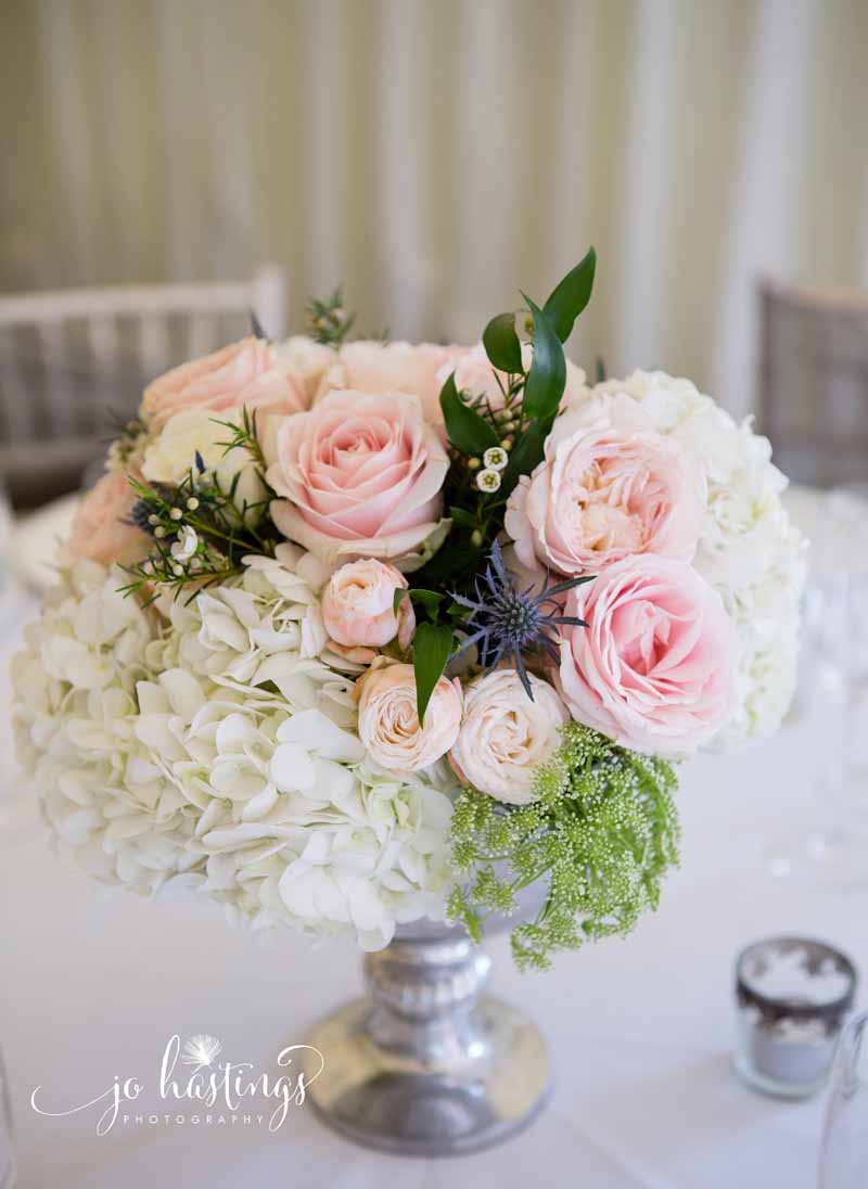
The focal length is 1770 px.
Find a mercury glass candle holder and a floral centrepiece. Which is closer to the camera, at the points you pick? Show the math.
Mercury glass candle holder: at (791, 1013), depth ≈ 81.5 cm
Floral centrepiece: at (410, 631), depth ≈ 70.3 cm
Compare the depths: 70.3 < 81.5
Answer: floral centrepiece
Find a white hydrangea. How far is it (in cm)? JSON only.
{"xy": [222, 753], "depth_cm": 69.3}
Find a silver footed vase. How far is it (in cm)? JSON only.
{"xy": [429, 1051], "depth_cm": 83.2}
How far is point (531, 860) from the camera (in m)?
0.700
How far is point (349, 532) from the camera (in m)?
0.704
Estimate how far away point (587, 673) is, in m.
0.682
